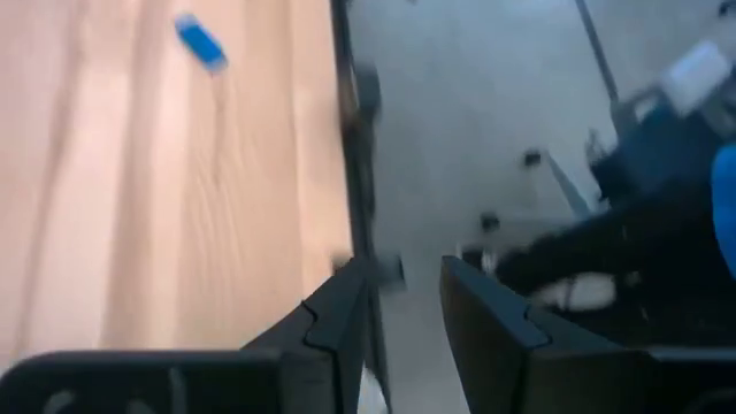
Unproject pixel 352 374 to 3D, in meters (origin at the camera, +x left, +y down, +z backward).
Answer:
(0.004, 0.035, -0.079)

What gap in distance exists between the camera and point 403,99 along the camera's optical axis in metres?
1.430

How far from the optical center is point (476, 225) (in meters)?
1.329

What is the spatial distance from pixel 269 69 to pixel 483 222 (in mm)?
1117

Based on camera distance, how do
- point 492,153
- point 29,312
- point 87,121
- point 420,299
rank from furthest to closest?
1. point 492,153
2. point 420,299
3. point 87,121
4. point 29,312

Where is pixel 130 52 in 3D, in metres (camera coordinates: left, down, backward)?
(0.214, -0.141, -0.329)

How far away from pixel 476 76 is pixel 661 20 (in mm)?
1654

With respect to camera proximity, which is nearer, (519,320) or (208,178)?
(519,320)

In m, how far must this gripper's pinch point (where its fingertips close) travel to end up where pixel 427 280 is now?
1.127

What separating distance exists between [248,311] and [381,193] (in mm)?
991

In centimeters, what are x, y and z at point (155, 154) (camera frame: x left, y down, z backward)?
(17.8, -4.6, -30.6)

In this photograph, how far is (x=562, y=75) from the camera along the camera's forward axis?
1782mm

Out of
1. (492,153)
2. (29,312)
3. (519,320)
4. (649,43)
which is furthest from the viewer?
(649,43)

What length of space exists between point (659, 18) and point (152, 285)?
3081 mm

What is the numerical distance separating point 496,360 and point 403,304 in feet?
3.672

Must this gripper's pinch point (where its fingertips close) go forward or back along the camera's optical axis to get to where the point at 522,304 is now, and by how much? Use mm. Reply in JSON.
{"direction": "back", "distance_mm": 36}

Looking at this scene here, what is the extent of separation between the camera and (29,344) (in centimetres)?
24.2

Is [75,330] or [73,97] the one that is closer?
[75,330]

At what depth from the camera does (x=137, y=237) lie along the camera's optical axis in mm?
282

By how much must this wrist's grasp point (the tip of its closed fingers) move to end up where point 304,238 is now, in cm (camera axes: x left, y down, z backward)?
(6.8, 0.5, -21.3)

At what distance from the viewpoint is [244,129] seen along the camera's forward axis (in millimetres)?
338

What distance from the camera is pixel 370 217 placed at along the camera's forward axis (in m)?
0.351

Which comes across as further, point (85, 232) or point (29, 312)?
point (85, 232)

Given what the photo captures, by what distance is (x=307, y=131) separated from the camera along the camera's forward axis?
35.8 cm

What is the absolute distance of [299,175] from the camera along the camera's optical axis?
0.341m

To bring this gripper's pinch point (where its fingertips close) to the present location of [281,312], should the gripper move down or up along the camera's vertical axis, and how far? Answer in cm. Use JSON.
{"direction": "down", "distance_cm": 6.2}

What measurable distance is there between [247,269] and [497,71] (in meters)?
1.639
